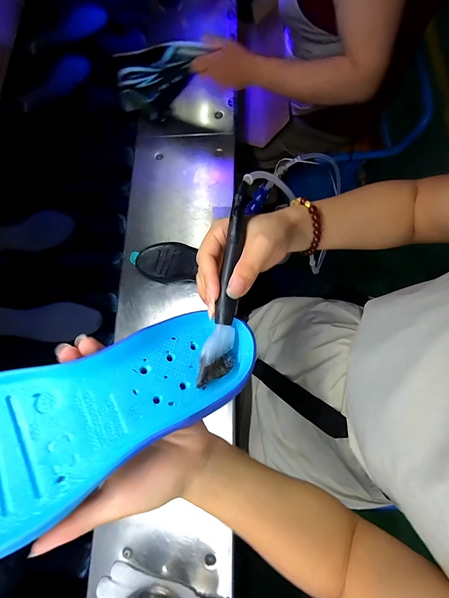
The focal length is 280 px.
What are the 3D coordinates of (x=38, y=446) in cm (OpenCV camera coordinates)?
(-11.9, 9.4, 18.4)

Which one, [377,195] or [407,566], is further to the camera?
[377,195]

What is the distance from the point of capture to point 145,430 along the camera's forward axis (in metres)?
0.201

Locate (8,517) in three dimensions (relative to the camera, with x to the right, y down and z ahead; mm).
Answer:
(-121, 122, 162)

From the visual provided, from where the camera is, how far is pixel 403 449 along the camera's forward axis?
19.8 cm

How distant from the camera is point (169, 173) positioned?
0.638 m

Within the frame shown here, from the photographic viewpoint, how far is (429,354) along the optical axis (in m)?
0.192

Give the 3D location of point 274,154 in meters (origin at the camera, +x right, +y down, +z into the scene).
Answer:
(0.150, -0.432, 0.819)

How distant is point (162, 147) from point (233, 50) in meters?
0.248

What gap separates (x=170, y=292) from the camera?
55.9 cm

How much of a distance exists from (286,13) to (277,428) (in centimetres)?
82.1

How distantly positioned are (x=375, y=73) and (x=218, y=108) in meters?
0.352

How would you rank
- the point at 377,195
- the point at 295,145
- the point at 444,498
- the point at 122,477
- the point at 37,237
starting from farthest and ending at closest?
the point at 295,145 > the point at 37,237 > the point at 377,195 > the point at 122,477 > the point at 444,498

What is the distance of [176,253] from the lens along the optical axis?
0.570m

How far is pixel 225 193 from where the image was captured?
2.007 ft

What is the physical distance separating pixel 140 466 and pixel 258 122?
83.8cm

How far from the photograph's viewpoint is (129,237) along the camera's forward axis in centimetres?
60.3

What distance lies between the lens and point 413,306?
0.756 ft

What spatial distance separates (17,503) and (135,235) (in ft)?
1.666

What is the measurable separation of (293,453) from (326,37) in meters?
0.804

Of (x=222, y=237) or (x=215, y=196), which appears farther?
(x=215, y=196)

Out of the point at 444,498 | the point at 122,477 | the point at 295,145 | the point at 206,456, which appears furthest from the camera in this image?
the point at 295,145

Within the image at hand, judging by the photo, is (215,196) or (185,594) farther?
(215,196)
